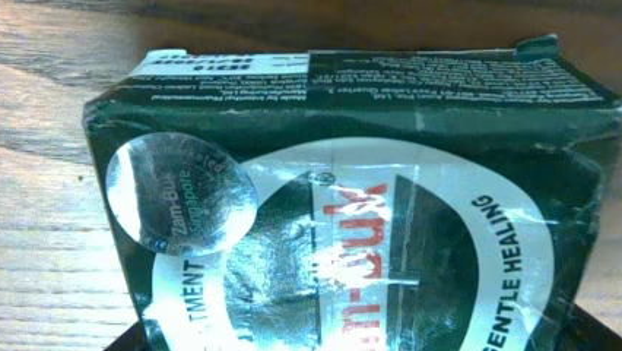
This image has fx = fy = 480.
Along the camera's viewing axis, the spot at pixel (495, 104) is 2.3 in out.
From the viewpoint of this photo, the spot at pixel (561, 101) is 2.3 in away.
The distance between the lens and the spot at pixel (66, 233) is 3.7 in.
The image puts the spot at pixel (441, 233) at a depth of 2.6 in.
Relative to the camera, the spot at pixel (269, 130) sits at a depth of 2.4 in.
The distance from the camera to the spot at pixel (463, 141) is 2.4 in.
